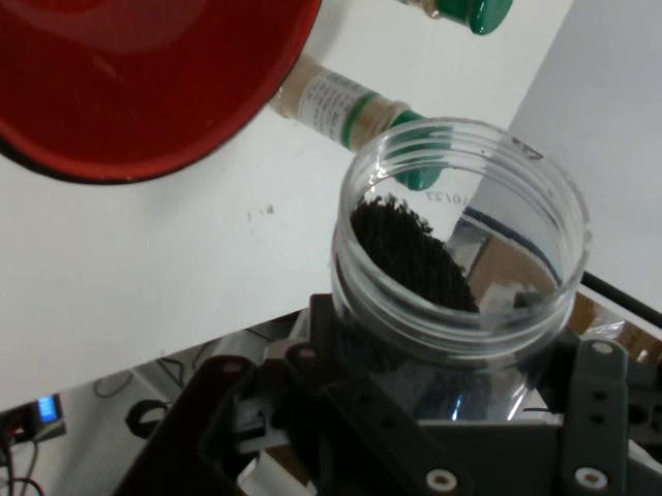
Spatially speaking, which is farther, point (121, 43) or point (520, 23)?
point (520, 23)

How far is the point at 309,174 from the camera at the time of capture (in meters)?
0.435

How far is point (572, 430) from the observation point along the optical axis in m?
0.107

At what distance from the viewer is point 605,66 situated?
2.775 ft

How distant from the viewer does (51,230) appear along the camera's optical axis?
0.286 meters

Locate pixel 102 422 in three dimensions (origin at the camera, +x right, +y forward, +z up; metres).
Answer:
(-0.457, 1.261, -0.351)

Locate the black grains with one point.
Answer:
(409, 254)

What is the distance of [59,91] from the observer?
8.58 inches

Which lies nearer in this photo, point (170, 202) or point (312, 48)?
point (170, 202)

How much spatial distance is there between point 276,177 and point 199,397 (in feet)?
0.950

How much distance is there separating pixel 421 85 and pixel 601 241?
0.688 metres

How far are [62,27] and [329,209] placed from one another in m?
0.275

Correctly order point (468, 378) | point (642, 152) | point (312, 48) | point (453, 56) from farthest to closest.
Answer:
point (642, 152) → point (453, 56) → point (312, 48) → point (468, 378)

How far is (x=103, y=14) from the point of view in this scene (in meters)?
0.240

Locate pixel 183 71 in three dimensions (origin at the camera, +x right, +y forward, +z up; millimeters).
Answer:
(-59, 252, 70)

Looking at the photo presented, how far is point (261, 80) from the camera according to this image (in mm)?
258

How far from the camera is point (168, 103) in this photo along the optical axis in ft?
0.802

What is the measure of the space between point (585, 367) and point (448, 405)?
37mm

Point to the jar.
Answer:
(460,274)
